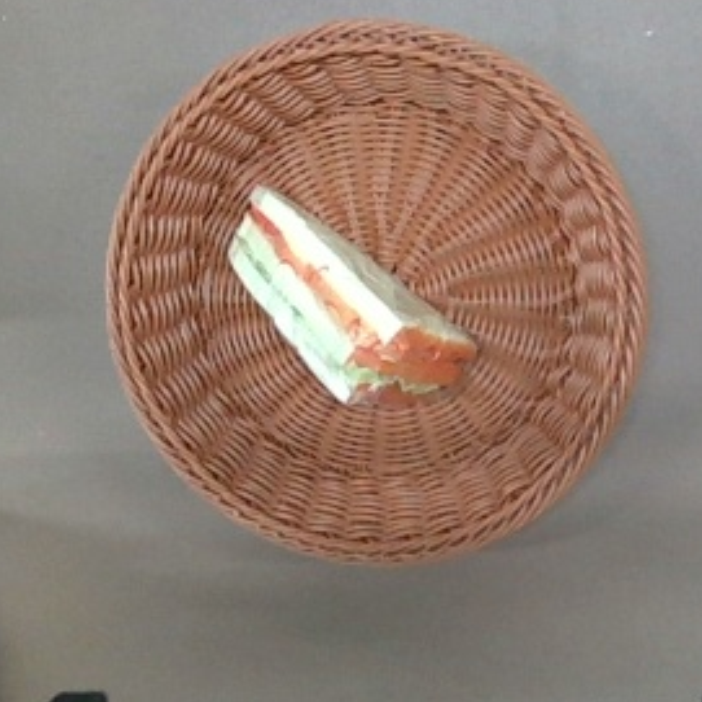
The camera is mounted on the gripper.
### As seen in the photo, which lies farther from the camera: the reddish-brown wicker basket at [534, 192] or the sandwich at [345, 299]? Answer in a sentence.
From the camera's viewpoint, the farther of the reddish-brown wicker basket at [534, 192] and the sandwich at [345, 299] is the reddish-brown wicker basket.

### How far is the reddish-brown wicker basket at [534, 192] from the sandwich at [345, 299] in cm? Answer in a sentence.
Measured in 3D, the distance from the reddish-brown wicker basket at [534, 192] to the sandwich at [345, 299] is 14.2 centimetres.

### Does the reddish-brown wicker basket at [534, 192] measure less than 20 centimetres from side to side? Reply YES or NO.
NO

